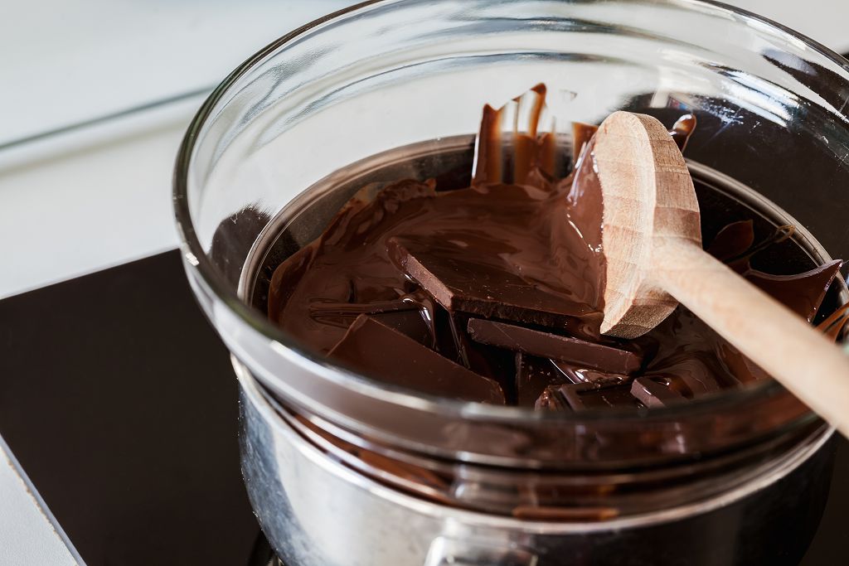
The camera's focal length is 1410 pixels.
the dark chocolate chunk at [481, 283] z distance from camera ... 38.8 cm
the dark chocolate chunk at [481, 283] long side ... 6.0 cm
